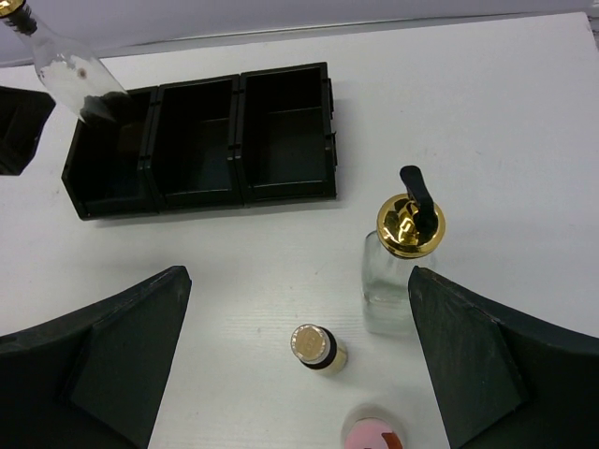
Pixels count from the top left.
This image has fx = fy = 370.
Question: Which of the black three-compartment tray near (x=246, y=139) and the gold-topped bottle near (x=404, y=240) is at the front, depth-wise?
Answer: the gold-topped bottle

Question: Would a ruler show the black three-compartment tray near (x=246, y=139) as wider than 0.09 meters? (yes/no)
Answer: yes

